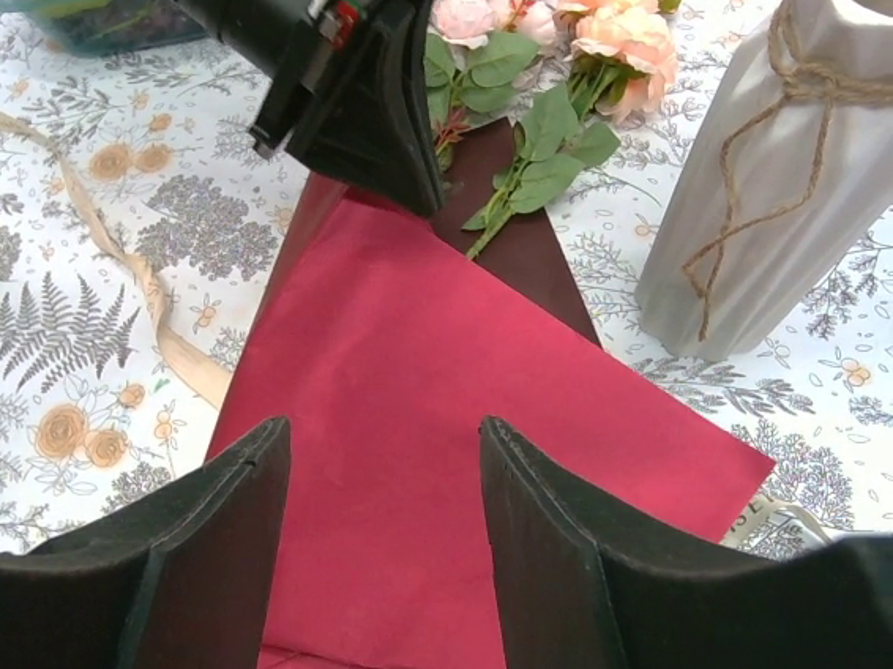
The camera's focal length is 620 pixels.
If the gripper is at the image centre, which way, left or right, must it move in the image to get away from the loose cream ribbon at (104,232)? right
Dragging the mouse pointer from the white vase at (767,169) to the loose cream ribbon at (104,232) in this image, which way would it move, left or right? left
Suppose a toy car drives from the white vase at (767,169) straight to the photo's right side. Does it have to cross the middle of the photo? no
Which wording, farther from or closer to, turns 'the white vase at (767,169) is ___ the lens than the loose cream ribbon at (104,232)' into a correct statement? closer to
